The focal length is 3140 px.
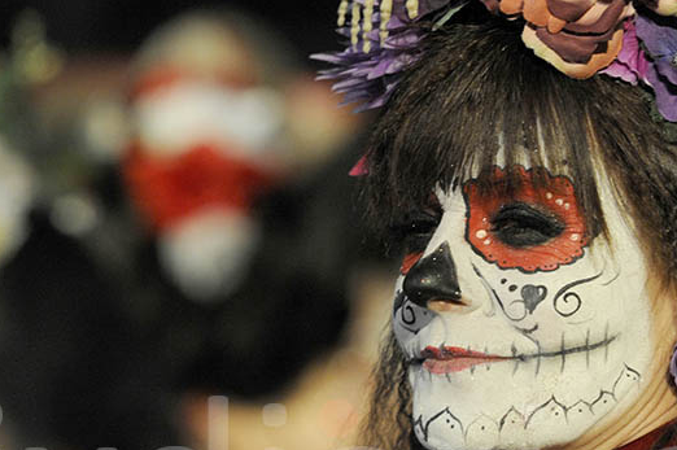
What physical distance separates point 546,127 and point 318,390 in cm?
484

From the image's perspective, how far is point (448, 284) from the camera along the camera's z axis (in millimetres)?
4025

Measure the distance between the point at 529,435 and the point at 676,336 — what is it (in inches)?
9.8

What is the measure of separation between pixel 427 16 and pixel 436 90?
0.19 metres

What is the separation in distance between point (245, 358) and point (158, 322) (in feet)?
1.09

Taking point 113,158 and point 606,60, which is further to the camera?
point 113,158

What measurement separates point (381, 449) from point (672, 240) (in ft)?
4.16

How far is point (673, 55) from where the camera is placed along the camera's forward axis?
397 centimetres

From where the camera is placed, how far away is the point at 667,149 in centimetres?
398

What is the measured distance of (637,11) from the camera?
405 cm

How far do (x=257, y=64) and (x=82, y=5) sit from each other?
2.47ft

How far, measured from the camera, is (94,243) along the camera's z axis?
9.47 m

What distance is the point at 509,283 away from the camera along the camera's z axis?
4.00 m

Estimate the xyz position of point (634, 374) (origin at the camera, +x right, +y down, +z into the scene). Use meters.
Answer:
(0.38, 0.19, 3.98)

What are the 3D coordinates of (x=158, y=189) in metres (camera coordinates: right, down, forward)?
(-0.53, -0.10, 9.33)

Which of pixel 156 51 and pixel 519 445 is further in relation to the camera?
pixel 156 51

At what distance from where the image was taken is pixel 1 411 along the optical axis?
31.2 ft

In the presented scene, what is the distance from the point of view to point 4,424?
31.1 feet

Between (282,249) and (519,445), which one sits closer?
(519,445)

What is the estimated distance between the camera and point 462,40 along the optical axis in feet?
13.9

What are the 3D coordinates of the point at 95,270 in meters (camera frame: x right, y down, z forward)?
(-0.73, 0.14, 9.42)
